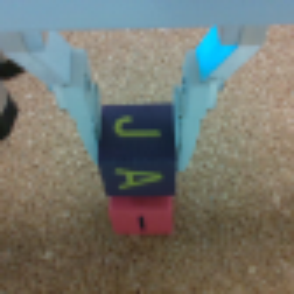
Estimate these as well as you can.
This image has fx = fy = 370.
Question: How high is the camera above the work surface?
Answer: The lens's height over the work surface is 212 millimeters.

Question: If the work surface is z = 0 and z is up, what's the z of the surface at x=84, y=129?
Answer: Measured up from the work surface, the surface at x=84, y=129 is at 83 millimeters.

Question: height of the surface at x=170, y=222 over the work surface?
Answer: Relative to the work surface, the height of the surface at x=170, y=222 is 19 millimeters.

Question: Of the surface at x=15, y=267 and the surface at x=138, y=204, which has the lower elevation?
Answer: The one that's lower is the surface at x=15, y=267.

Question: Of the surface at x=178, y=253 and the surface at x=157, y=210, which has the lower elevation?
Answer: Of the surface at x=178, y=253 and the surface at x=157, y=210, the surface at x=178, y=253 is lower.

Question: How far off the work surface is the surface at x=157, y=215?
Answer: Measured up from the work surface, the surface at x=157, y=215 is at 28 millimeters.

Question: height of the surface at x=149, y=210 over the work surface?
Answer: Measured up from the work surface, the surface at x=149, y=210 is at 33 millimeters.

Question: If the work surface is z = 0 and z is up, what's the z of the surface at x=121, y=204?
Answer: Measured up from the work surface, the surface at x=121, y=204 is at 34 millimeters.

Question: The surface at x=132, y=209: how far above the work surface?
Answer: Measured up from the work surface, the surface at x=132, y=209 is at 34 millimeters.

